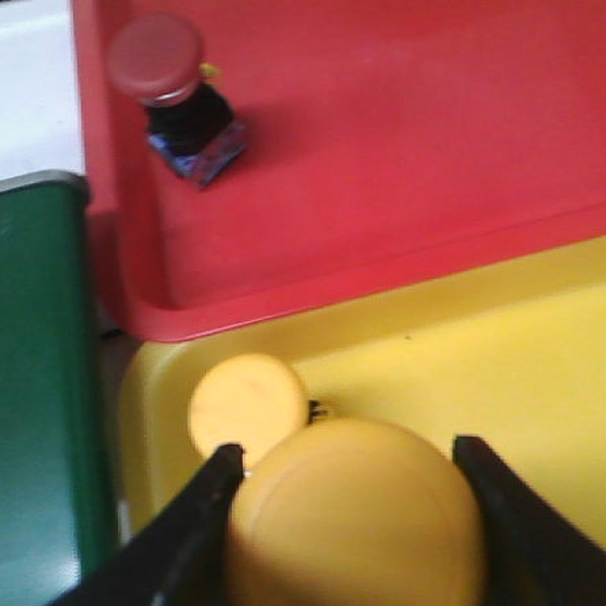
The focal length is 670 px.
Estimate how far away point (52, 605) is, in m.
0.070
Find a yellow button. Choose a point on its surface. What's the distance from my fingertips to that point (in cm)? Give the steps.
Where the fingertips would meet: pixel (362, 492), depth: about 11.7 cm
Yellow button: pixel (354, 541), depth: about 9.3 cm
Ahead = object depth - fingertip depth = 9.3 - 11.7 = -2.4 cm
Right of the fingertips: about -0.2 cm
Down from the fingertips: about 0.0 cm
Total distance = sqrt(ahead^2 + right^2 + down^2) = sqrt((-2.4)^2 + (-0.2)^2 + 0.0^2) = 2.4 cm
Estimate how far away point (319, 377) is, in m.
0.294
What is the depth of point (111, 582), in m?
0.074
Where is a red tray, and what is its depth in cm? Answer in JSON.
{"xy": [450, 136], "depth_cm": 33.6}
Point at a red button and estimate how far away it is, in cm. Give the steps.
Position in the image: (155, 54)
Edges: (109, 69), (201, 41)
Size in the image = sqrt((201 - 109)^2 + (69 - 41)^2) = 96 px
Real size: about 3.8 cm
Depth = focal length * real size / size in the image = 670 * 3.8 / 96 = 26.5 cm
